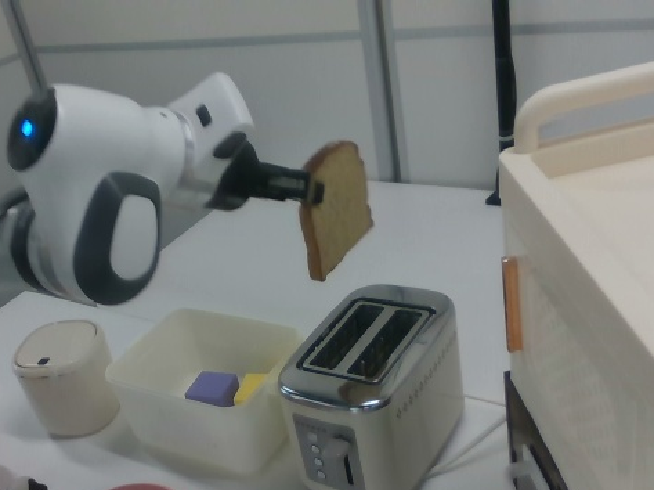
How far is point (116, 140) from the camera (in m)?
0.681
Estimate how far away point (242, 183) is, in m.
0.799
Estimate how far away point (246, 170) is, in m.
0.798
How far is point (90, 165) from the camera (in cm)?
67.2
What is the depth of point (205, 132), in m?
0.736
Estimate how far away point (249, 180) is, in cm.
80.4
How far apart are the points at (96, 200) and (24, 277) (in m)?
0.121
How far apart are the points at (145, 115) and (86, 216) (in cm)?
10.6
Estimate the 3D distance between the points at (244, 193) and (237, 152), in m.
0.039
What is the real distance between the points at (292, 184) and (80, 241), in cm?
24.2
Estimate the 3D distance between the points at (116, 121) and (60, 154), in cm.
5.8
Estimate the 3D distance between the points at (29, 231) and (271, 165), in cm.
26.0
